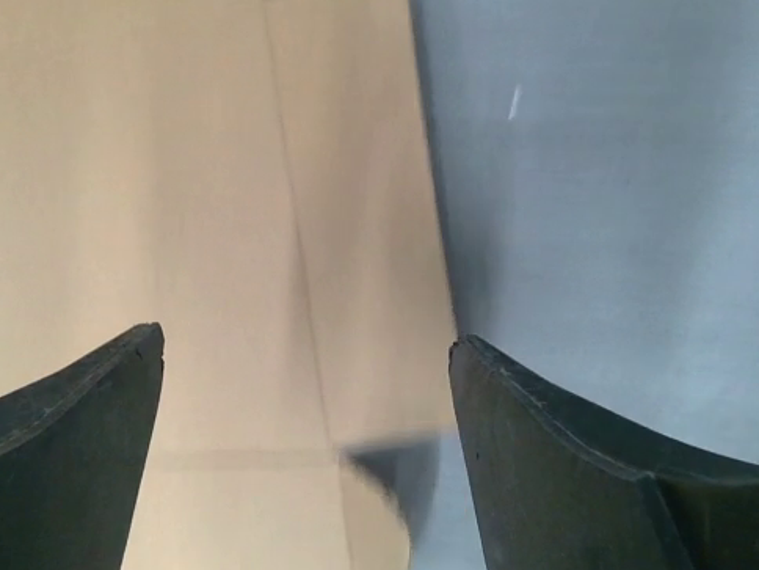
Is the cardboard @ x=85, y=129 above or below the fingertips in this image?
above
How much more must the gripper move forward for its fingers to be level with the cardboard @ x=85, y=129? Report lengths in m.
0.131
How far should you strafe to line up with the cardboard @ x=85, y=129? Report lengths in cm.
left: 9.6
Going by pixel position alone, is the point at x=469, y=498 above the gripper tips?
no
